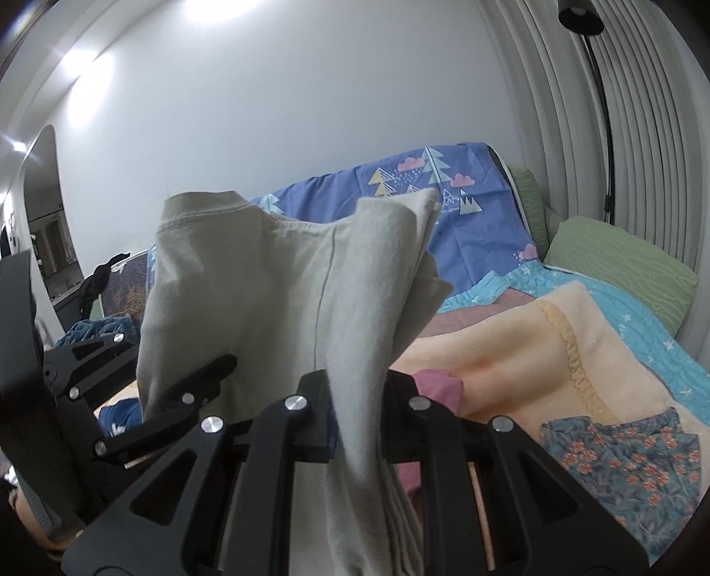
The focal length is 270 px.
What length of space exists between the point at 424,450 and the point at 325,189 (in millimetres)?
915

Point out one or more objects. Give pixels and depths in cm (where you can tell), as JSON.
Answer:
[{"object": "beige garment", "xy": [249, 284]}, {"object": "blanketed bed", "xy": [510, 355], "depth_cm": 35.3}]

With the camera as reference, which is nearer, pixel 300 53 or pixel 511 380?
pixel 511 380

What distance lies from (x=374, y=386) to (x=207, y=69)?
4.719 ft

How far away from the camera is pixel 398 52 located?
33.90 inches

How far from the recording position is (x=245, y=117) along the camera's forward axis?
92.1 cm

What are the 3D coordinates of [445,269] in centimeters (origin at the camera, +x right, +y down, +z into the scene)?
(27.3, -3.5, 78.3)

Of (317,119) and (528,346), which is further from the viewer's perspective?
(317,119)

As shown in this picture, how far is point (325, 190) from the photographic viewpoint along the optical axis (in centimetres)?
89.3

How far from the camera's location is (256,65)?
851mm

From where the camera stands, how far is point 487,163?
0.821 m

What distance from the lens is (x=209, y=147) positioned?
0.943 metres

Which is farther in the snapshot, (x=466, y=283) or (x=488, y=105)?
(x=488, y=105)

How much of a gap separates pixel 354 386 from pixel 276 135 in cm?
111.5

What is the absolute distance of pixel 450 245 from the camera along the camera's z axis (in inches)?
31.43

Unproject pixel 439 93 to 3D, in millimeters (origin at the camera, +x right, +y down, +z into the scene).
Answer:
(368, -809, 926)

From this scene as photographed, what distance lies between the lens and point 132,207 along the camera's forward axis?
1004 mm

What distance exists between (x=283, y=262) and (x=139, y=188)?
136.5cm
